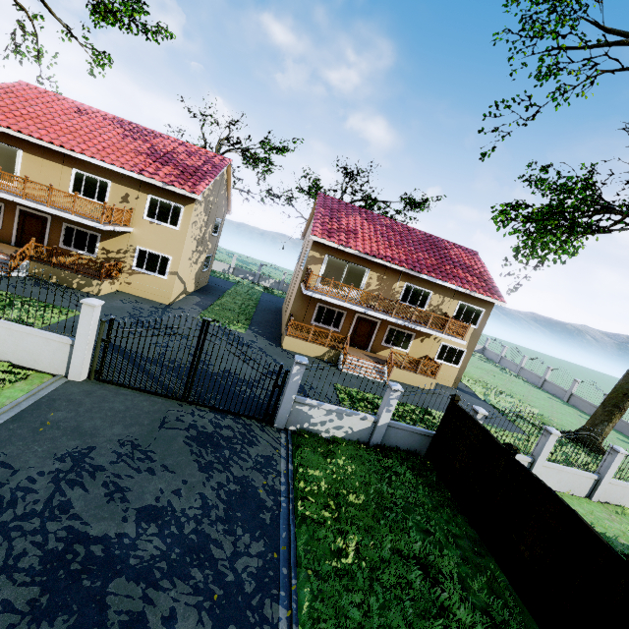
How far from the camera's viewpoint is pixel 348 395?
593 inches

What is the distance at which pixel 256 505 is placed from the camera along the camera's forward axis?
23.6 ft

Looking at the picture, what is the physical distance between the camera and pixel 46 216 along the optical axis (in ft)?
57.4

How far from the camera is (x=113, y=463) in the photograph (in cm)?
702

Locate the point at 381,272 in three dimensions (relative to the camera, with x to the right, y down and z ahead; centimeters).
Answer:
(429, -266, 2005)

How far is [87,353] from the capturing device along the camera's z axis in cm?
934

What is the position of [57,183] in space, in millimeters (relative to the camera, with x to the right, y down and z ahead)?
(-14058, -7177, 17203)

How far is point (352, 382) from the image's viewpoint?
16.8 m

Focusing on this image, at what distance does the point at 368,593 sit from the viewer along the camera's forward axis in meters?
5.97

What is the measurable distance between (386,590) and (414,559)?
1.28m

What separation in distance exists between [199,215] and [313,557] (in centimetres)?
1875

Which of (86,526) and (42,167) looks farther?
(42,167)

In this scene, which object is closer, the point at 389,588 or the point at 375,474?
the point at 389,588

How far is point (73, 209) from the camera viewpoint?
14945mm

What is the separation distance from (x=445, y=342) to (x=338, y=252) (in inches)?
382

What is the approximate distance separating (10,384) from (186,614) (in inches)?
297

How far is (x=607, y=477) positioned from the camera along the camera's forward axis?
40.3ft

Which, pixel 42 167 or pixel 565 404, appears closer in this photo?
pixel 42 167

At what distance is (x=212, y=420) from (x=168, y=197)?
13882 millimetres

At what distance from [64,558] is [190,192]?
651 inches

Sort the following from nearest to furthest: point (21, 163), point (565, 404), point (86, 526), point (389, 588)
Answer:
1. point (86, 526)
2. point (389, 588)
3. point (21, 163)
4. point (565, 404)

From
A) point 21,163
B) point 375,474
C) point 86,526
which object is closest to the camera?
point 86,526

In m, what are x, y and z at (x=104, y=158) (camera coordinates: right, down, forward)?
(-11.10, -8.24, 16.64)
